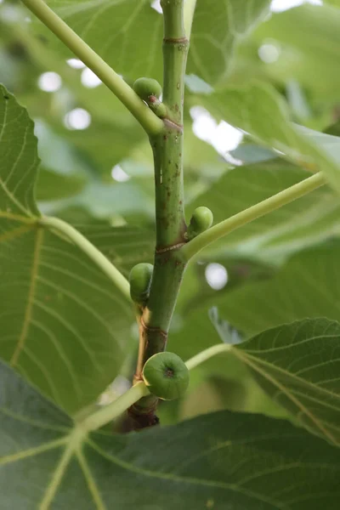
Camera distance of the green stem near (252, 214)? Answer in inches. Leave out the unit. 16.0
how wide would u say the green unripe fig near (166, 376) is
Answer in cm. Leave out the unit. 2.0
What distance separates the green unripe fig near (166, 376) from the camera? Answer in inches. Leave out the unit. 15.6
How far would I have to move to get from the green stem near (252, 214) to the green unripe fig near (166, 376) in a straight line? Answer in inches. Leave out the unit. 3.0
